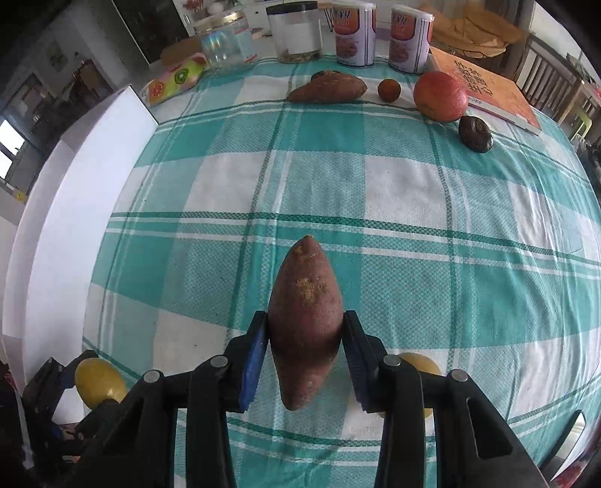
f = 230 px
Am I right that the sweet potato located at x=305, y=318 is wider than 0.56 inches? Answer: Yes.
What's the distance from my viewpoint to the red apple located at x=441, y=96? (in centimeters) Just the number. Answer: 16.4
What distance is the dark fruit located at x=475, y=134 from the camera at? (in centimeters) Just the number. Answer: 17.2
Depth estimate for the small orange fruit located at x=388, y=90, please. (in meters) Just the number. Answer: 0.208
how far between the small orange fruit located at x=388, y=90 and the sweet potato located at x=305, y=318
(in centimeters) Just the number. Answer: 27.0
